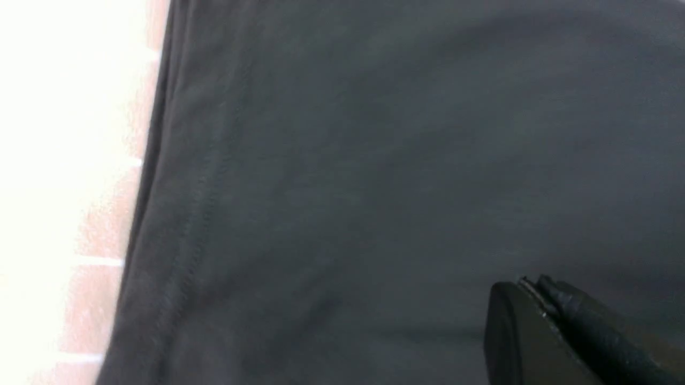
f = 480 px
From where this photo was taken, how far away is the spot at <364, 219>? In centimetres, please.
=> Approx. 19.7 centimetres
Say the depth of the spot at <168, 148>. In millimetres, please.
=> Approx. 185 millimetres
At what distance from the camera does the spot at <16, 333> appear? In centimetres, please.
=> Approx. 18.5 centimetres
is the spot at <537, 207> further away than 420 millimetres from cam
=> No
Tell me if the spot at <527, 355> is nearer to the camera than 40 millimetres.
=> No
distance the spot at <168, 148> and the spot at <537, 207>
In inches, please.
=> Approx. 5.9 inches
